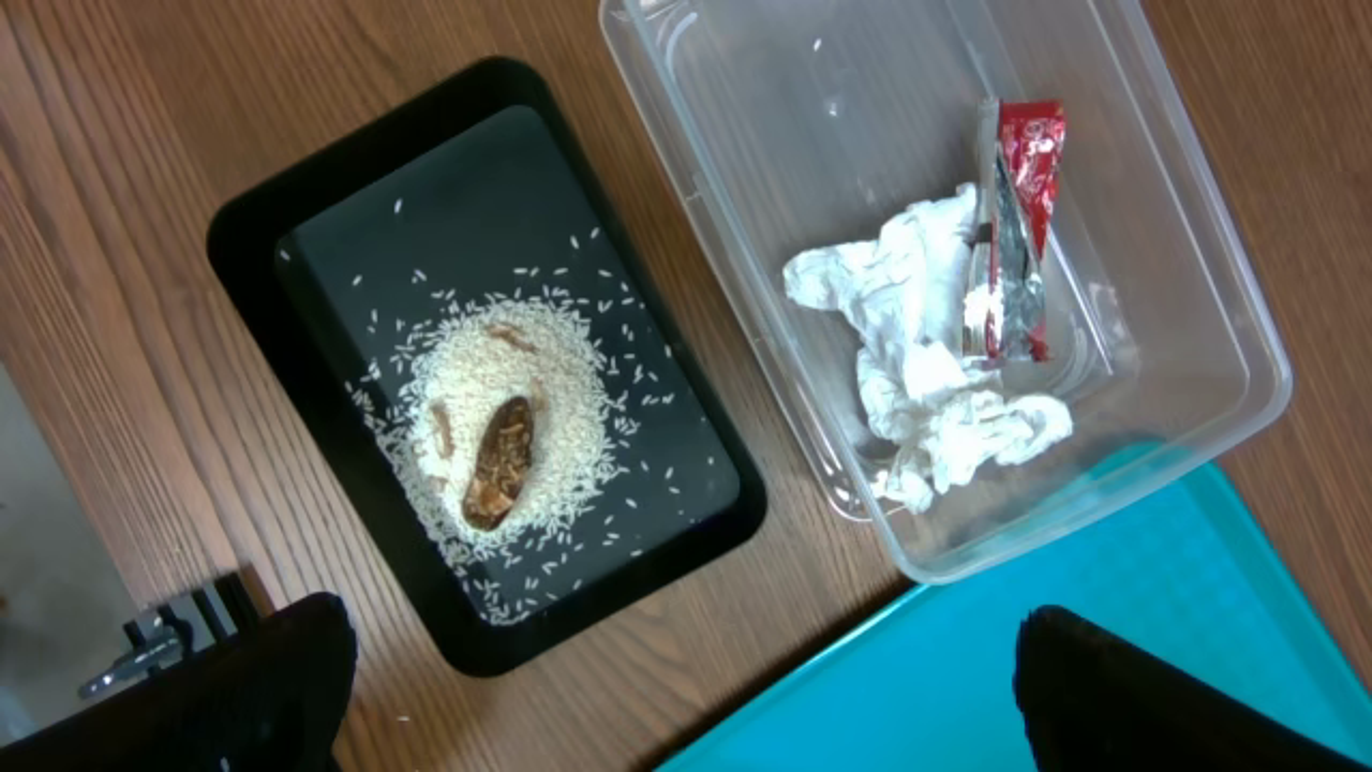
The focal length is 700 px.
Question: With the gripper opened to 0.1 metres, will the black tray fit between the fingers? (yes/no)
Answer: no

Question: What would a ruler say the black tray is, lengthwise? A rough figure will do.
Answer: 0.28 metres

